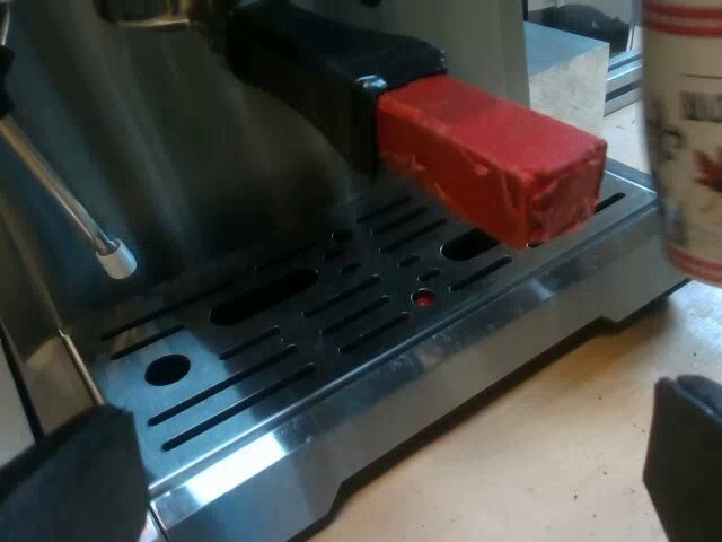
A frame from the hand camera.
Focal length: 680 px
Input: closer to camera: the spot at pixel (x=574, y=396) or the steam wand seen at (x=68, y=203)?
Output: the steam wand seen at (x=68, y=203)
Input: Compute the depth of the spot at pixel (x=85, y=19) in camera coordinates. Don't use digits.
Output: twenty-six centimetres
Input: Checking: how far is the spot at pixel (x=496, y=489) from my camera right now? Don't use digits.
Output: twenty-nine centimetres
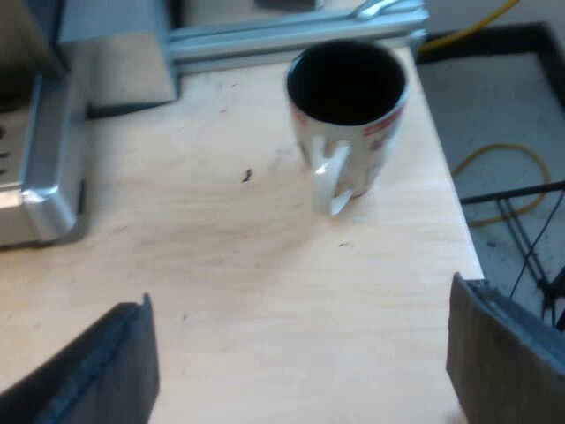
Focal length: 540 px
Input: closer to camera: the spot at pixel (x=425, y=126) or the spot at pixel (x=15, y=410)?
Output: the spot at pixel (x=15, y=410)
Input: Compute the depth of the table seen at (x=256, y=274) in camera coordinates. Don't use digits.
Output: forty-one centimetres
Input: Checking: how far is the spot at pixel (x=99, y=21) from my camera right now? Don't use digits.
Output: forty-five centimetres
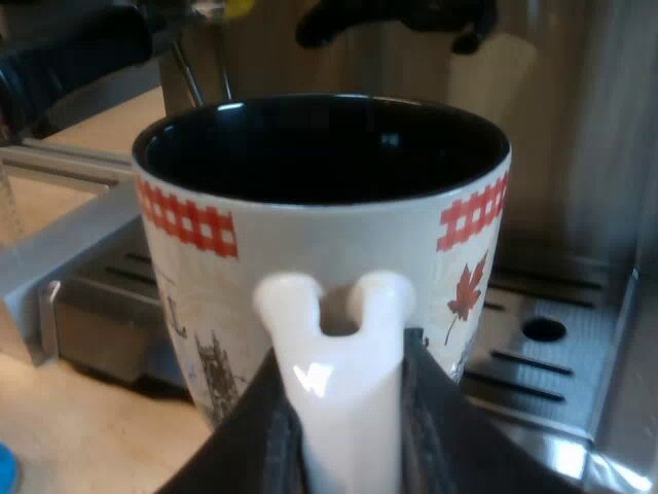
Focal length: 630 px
Input: closer to camera: the espresso machine seen at (x=576, y=154) or the mug seen at (x=339, y=237)?
Output: the mug
Input: Compute the depth of the spot at pixel (x=118, y=323) in camera coordinates. Don't use digits.
Output: thirty-four centimetres
Input: Checking: how far is the spot at pixel (x=598, y=68) from my camera right now? Don't use digits.
Output: twenty-nine centimetres
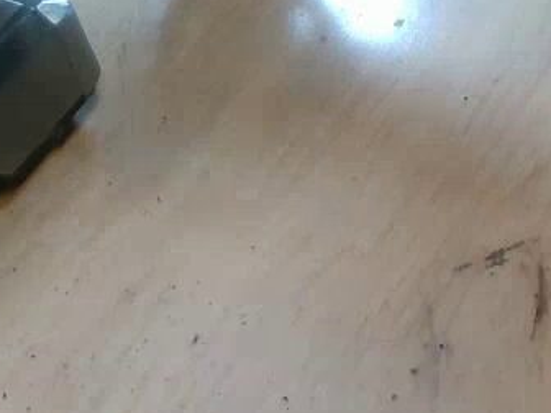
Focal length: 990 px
Input: Compute the depth of the spot at pixel (x=233, y=125) in camera coordinates. Don't use digits.
Output: forty-three centimetres
Input: Checking: how far is the wooden table seen at (x=315, y=267) from my camera right now? Don't use digits.
Output: thirty-eight centimetres
